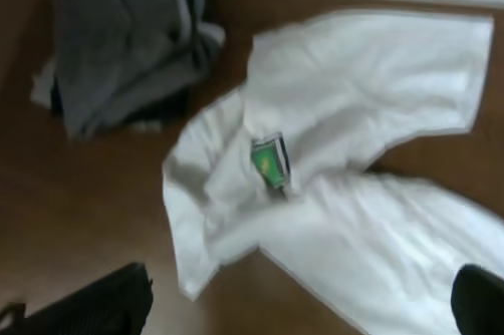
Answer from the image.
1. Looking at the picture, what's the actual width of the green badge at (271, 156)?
roughly 4.7 cm
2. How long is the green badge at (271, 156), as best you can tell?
roughly 7.5 cm
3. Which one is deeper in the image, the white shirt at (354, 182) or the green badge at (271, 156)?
the green badge
